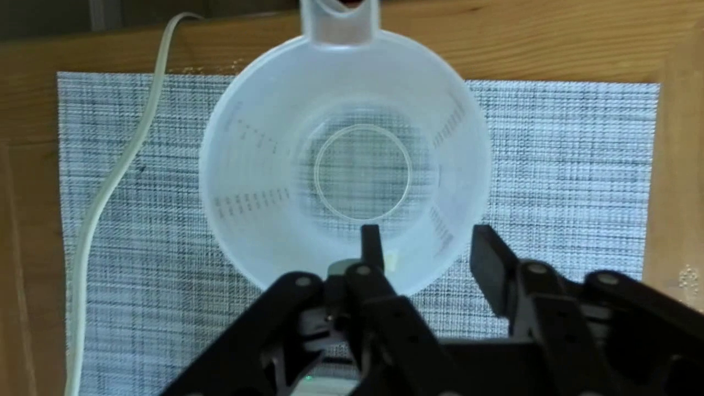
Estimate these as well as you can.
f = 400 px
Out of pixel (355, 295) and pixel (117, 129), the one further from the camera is pixel (117, 129).
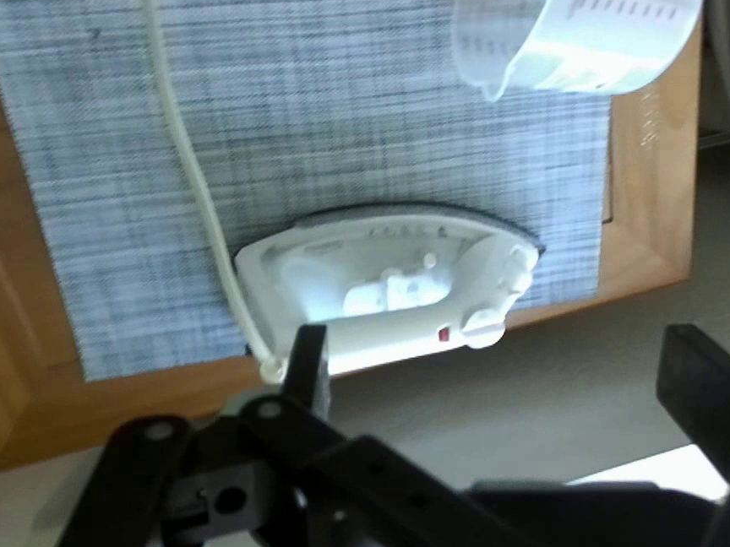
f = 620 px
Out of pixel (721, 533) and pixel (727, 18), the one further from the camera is pixel (727, 18).
